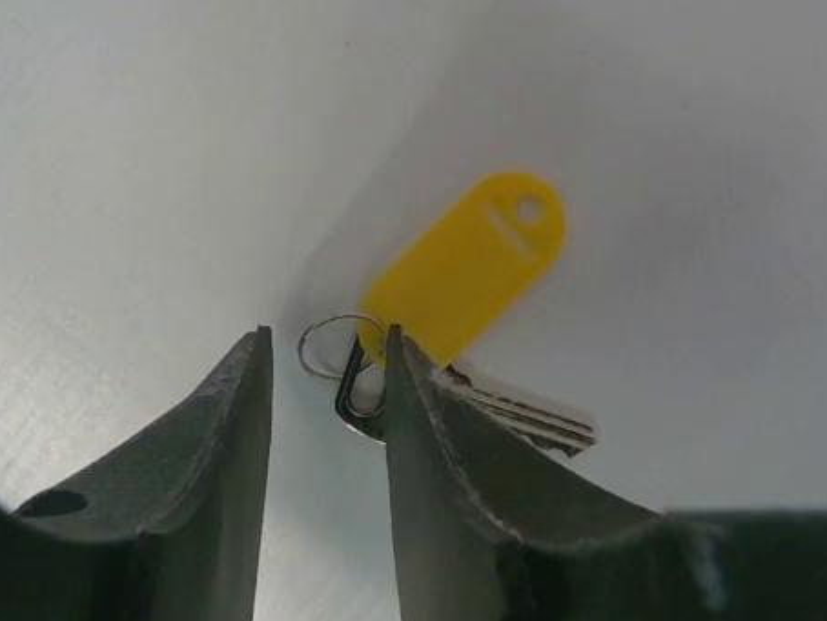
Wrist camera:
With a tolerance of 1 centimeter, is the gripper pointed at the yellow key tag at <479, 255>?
no
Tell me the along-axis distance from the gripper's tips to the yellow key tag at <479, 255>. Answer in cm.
1.9 centimeters
